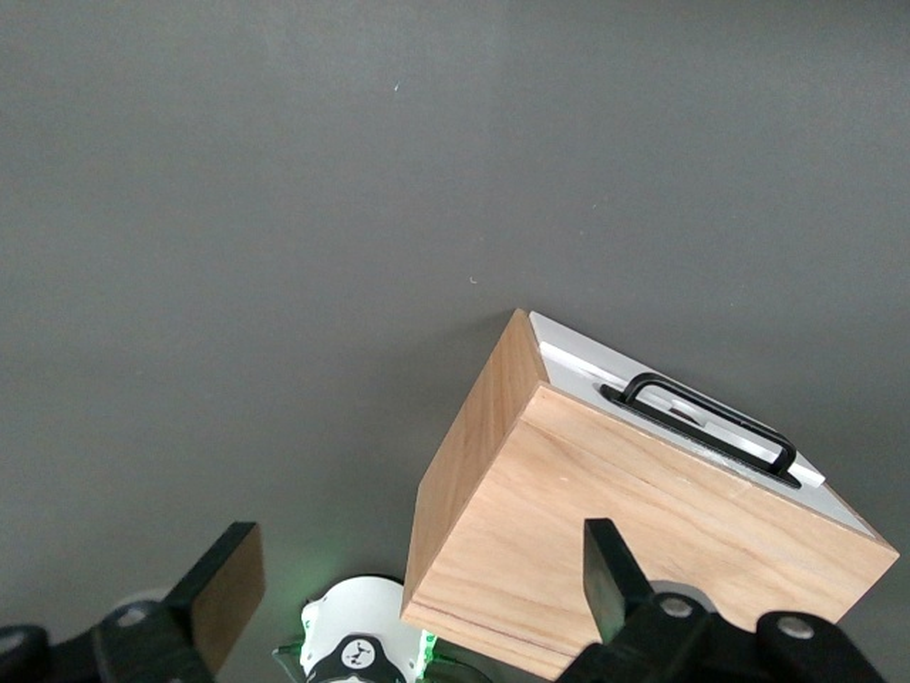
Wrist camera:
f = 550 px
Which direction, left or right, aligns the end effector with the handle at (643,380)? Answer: Right.
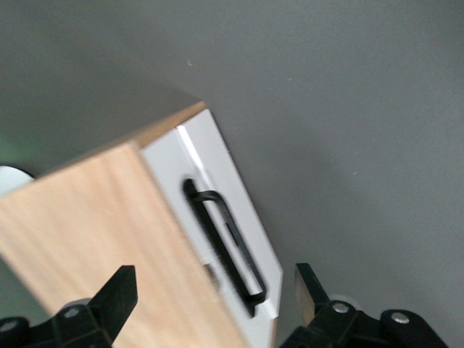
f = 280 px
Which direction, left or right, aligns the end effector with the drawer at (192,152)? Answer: Left.
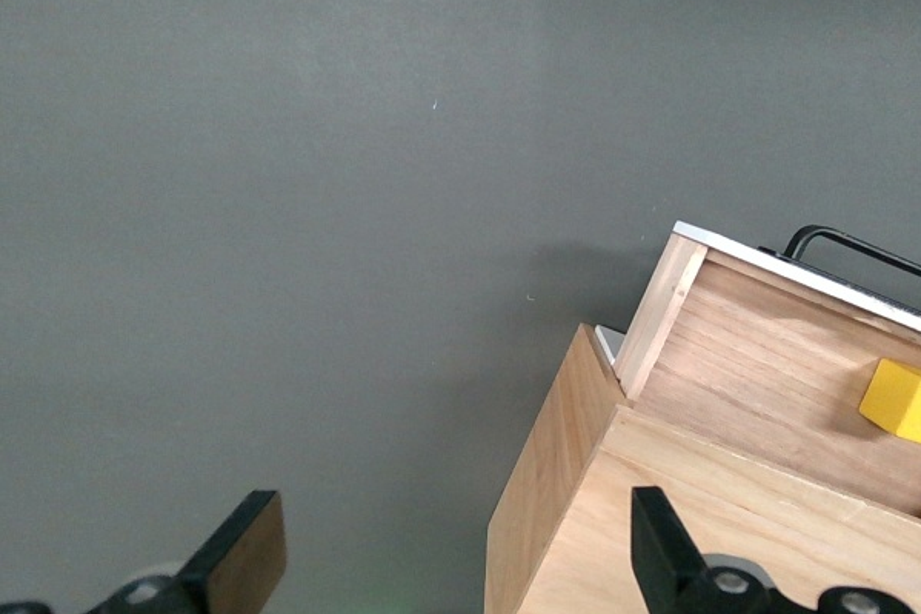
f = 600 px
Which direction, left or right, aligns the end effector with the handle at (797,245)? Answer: Right.
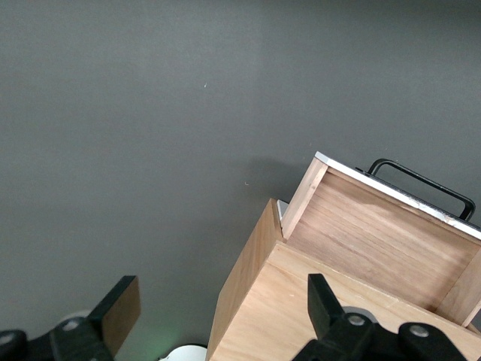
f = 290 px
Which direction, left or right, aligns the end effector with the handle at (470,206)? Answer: Right.
